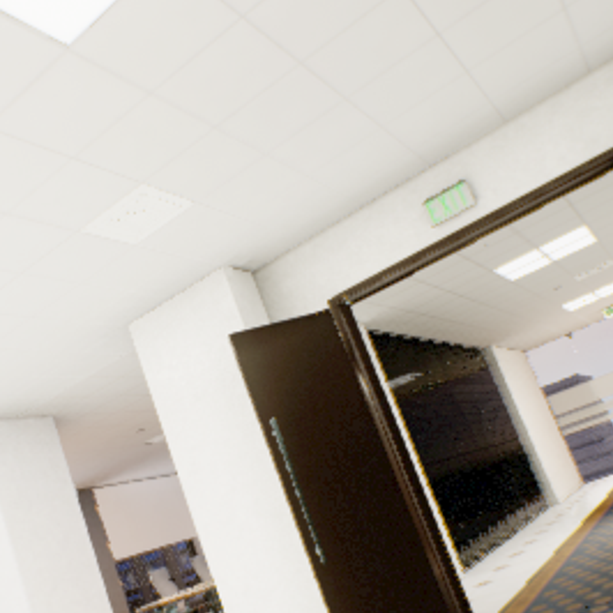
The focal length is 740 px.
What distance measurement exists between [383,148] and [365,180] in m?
0.36

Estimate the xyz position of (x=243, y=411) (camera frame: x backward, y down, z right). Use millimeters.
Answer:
(-5227, 768, -472)

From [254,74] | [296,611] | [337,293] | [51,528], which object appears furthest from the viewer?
[51,528]

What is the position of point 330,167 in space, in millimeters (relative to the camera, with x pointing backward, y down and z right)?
(-4626, -798, 110)

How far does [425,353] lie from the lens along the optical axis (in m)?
10.9

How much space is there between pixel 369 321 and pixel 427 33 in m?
5.18

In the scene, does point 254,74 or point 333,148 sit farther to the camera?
point 333,148

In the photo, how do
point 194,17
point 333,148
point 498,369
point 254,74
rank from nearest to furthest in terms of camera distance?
point 194,17, point 254,74, point 333,148, point 498,369

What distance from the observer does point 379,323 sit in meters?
9.00

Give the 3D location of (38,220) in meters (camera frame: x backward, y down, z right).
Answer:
(-3.80, -0.44, -1.42)

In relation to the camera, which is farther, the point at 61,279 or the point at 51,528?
the point at 51,528

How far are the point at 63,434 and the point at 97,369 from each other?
223 centimetres

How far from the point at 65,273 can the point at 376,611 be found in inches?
115

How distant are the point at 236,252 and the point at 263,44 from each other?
6.92 ft

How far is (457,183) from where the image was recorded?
201 inches

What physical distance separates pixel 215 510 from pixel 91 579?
2.41 meters

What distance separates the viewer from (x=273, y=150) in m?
4.16

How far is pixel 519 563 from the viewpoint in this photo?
7.60 m

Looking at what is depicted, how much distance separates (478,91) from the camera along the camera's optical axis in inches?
177

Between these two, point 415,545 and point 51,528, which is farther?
point 51,528

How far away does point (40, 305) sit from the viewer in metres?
4.77

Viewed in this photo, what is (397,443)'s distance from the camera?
17.0 ft

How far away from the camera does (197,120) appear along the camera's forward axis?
3.60m
